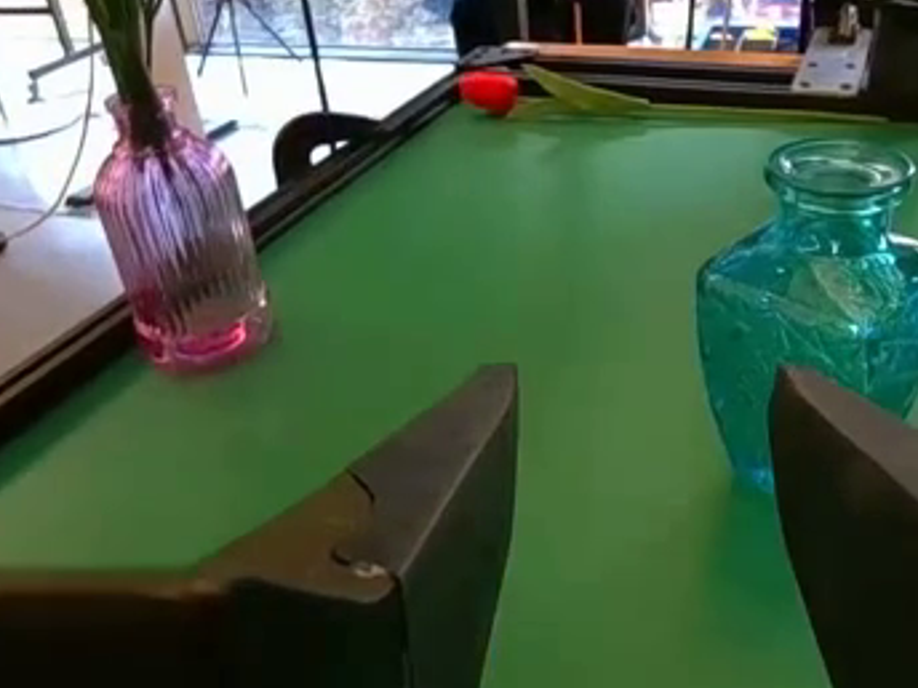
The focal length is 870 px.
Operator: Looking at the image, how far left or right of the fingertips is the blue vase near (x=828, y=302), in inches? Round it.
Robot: Roughly 3 in right.
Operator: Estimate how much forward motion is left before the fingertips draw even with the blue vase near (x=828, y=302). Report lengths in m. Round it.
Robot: Around 0.15 m to go.
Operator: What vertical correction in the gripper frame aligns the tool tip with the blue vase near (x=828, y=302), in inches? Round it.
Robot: Move the gripper 2 in down.
